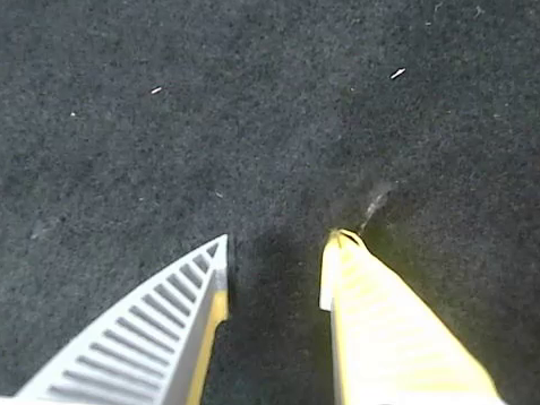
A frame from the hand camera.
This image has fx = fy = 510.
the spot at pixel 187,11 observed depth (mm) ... 146
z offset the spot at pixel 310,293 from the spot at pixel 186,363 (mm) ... 43
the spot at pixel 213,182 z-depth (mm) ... 141
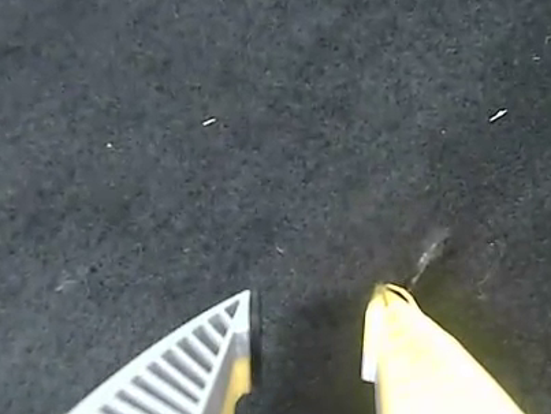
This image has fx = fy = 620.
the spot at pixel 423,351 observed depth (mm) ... 108
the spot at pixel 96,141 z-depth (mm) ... 150
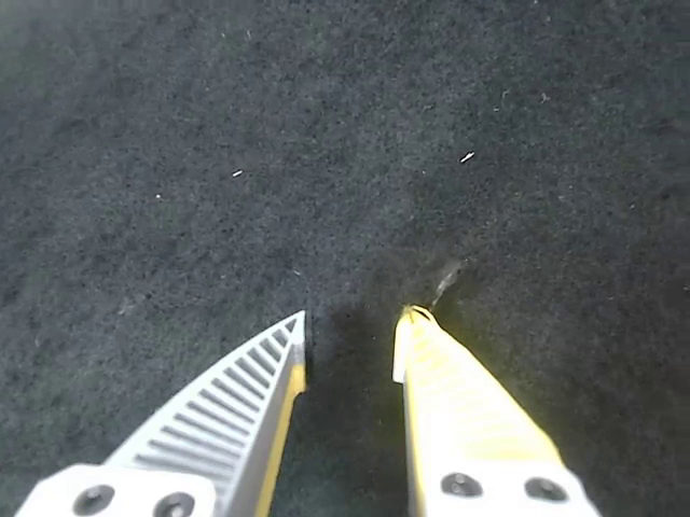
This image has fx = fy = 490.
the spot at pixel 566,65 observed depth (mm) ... 148
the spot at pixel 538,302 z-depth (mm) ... 138
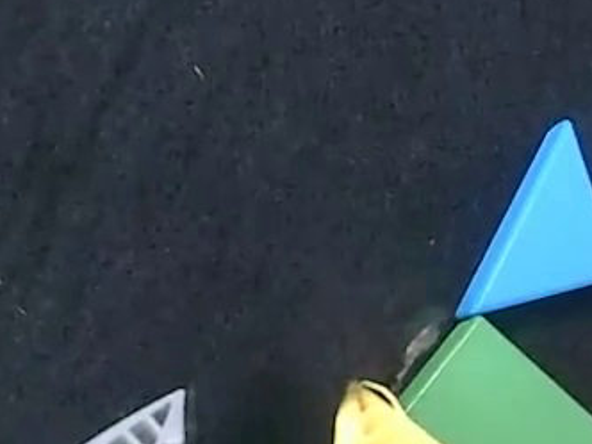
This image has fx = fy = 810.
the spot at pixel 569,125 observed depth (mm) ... 167
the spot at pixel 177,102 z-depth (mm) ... 159
